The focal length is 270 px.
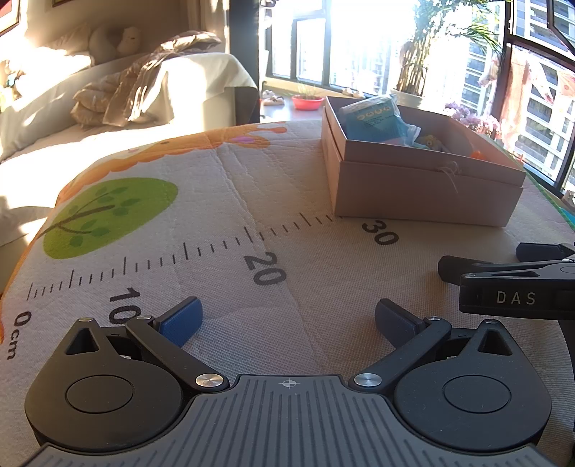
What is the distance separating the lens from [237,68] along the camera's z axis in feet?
2.450

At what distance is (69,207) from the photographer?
238mm

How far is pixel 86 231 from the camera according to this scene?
0.204m

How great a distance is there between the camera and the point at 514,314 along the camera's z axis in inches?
3.44

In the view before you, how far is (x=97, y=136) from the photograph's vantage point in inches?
26.88

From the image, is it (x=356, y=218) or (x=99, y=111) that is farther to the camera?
(x=99, y=111)

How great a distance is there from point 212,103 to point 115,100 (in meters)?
0.348

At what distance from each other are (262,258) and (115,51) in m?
1.513

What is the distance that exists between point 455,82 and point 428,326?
93.97 inches

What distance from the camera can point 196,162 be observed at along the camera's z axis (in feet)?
1.018

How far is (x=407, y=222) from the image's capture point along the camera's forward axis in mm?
224

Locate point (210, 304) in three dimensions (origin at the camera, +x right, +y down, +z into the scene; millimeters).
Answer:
(-47, 41, 156)

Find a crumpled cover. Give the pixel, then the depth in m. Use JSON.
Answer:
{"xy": [137, 93], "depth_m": 0.650}

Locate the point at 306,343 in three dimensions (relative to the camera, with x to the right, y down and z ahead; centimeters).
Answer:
(1.0, 5.8, 13.9)

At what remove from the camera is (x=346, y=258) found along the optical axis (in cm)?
19.1

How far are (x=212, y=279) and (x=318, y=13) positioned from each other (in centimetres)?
346.0

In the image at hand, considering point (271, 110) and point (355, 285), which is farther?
point (271, 110)

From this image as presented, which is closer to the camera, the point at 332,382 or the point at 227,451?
the point at 227,451
